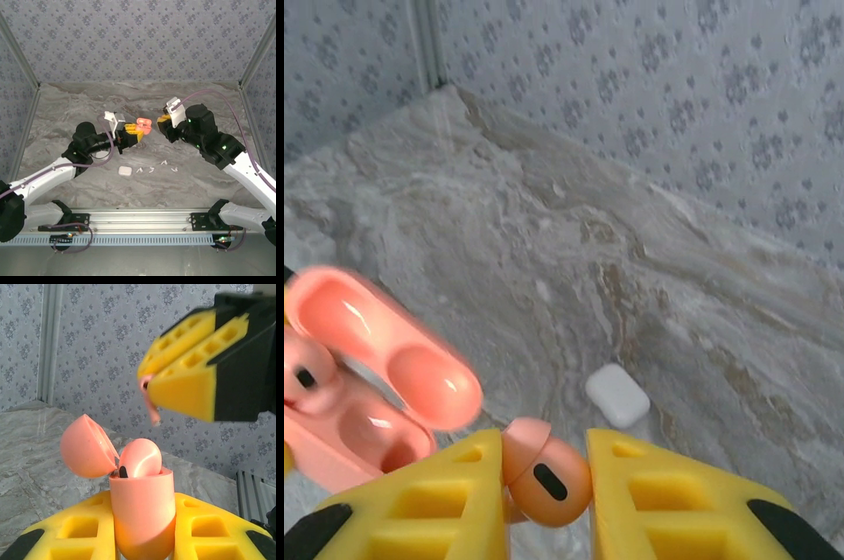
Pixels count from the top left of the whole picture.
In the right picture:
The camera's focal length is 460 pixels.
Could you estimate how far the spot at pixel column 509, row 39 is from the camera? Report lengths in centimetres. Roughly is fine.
70cm
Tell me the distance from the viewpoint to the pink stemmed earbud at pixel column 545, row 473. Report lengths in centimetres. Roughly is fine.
8cm
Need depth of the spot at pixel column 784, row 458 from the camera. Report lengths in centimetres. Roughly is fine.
42cm
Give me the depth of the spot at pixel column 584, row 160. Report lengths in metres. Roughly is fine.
0.69m
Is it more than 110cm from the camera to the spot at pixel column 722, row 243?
no
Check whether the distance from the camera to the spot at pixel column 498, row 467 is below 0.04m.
no
